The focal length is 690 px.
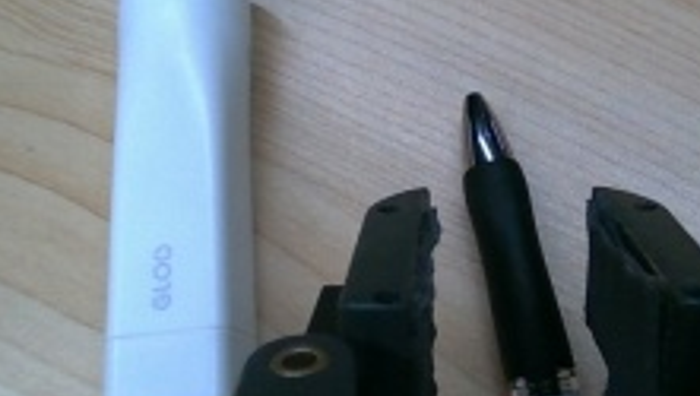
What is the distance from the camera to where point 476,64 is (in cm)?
14.3

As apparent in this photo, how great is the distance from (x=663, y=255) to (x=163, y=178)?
8.2 cm

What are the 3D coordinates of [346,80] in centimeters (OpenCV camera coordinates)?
(0.0, -2.5, 14.6)

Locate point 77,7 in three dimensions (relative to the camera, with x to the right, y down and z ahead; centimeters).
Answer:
(-5.9, -4.2, 16.3)

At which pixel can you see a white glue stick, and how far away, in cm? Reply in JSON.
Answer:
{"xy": [178, 163], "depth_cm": 12.1}

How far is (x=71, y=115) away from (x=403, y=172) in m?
0.07

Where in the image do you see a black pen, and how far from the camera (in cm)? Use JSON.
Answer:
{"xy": [514, 277], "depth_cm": 11.8}

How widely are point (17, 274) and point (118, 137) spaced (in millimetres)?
38

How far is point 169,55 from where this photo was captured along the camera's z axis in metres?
0.13

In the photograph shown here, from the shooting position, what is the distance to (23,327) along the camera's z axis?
139 millimetres

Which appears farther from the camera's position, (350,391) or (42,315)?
(42,315)

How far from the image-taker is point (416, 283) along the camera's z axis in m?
0.08

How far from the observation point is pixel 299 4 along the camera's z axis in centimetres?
15.5

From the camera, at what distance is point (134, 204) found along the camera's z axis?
12.0 cm

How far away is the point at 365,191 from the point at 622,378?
0.07 m

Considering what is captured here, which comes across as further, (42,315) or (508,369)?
(42,315)

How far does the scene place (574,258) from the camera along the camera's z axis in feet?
0.41

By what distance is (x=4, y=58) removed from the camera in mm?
161

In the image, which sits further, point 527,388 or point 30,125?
point 30,125
